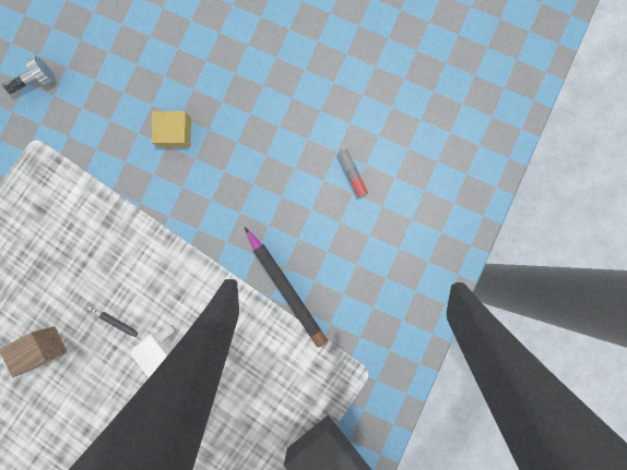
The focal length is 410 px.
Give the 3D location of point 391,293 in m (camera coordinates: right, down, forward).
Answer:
(0.071, 0.054, 0.370)

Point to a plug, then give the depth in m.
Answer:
(152, 351), 0.359 m

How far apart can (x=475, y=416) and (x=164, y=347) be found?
1173mm

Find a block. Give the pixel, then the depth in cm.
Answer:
(332, 467), 33.0 cm

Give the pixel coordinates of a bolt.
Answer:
(31, 76)

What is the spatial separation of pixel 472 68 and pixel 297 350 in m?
0.30

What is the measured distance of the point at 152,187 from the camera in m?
0.38

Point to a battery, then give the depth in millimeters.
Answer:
[352, 172], 366 millimeters

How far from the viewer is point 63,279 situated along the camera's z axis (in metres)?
0.38

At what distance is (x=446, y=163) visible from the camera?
37.4 centimetres

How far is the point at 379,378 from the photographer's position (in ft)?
1.20

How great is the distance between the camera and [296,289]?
373 millimetres

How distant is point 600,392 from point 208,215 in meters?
1.39

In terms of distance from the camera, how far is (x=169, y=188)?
381 mm

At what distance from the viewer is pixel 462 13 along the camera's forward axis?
380 mm

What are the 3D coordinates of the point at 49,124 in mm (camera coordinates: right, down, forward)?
(-245, -102, 388)

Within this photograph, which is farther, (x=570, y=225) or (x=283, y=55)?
(x=570, y=225)

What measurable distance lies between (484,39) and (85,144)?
1.252 ft

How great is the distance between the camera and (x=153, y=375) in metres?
0.09

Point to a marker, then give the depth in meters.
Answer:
(287, 290), 0.360 meters
